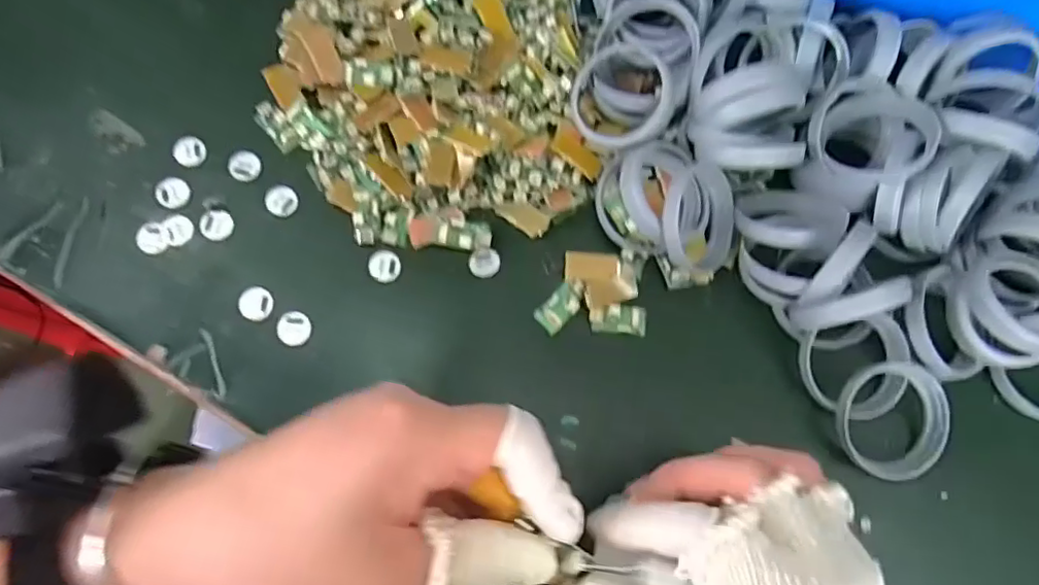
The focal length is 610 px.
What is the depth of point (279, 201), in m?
0.35
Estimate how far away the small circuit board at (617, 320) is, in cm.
34.1
